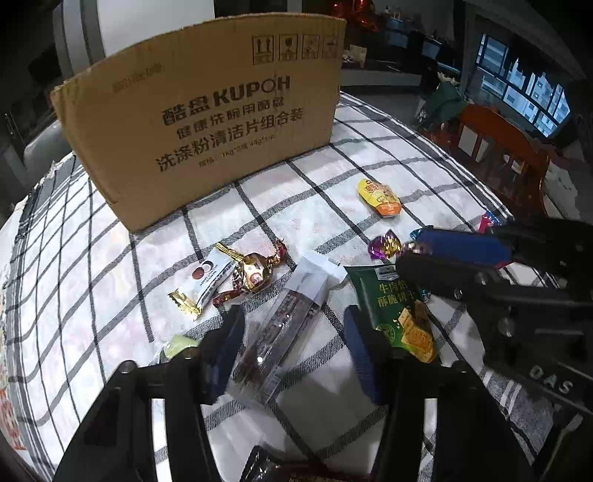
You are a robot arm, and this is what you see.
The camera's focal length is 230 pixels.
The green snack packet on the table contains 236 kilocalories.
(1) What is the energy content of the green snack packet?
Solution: 236 kilocalories
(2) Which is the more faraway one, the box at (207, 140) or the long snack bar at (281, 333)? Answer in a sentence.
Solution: It would be the box.
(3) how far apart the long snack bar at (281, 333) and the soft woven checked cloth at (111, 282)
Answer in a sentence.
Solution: The distance is about 0.154 metres.
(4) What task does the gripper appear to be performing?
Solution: Picking up a wrapped snack
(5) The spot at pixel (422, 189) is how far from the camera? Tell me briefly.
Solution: Around 0.210 metres.
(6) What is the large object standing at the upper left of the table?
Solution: A brown cardboard box
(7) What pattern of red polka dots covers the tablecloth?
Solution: None; it is white with dark checks
